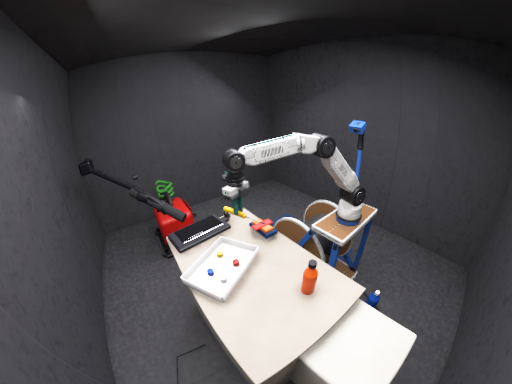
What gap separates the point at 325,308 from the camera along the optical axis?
667 mm

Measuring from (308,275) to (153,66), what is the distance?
10.038ft

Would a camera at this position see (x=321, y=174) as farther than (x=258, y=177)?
No

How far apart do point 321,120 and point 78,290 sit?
3540 millimetres

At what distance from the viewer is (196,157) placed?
119.79 inches

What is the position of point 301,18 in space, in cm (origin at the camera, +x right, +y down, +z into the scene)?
(47.9, -182.5, 145.1)

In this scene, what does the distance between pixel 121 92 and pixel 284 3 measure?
7.532 ft

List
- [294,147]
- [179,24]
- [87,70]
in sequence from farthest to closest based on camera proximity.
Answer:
[87,70], [179,24], [294,147]

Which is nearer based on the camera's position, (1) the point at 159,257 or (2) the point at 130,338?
(2) the point at 130,338

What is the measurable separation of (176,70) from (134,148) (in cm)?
130.8

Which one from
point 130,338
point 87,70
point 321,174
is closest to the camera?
point 130,338

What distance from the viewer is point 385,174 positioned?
212.3cm

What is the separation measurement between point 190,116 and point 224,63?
107.8 cm

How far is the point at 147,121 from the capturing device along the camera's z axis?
2393 mm

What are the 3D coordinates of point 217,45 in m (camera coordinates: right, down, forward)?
(-0.564, -2.148, 2.277)

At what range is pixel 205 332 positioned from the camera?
1.25 meters

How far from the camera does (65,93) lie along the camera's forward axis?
4.682 feet

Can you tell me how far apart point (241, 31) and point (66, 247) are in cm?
293.9

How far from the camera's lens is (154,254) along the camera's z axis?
6.952ft

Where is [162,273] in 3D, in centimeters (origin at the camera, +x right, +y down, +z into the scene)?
(-101.9, 88.8, 184.2)

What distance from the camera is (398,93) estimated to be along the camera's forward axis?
1.64 metres

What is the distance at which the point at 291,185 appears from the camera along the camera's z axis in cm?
372.0

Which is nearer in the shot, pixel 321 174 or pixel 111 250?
pixel 111 250
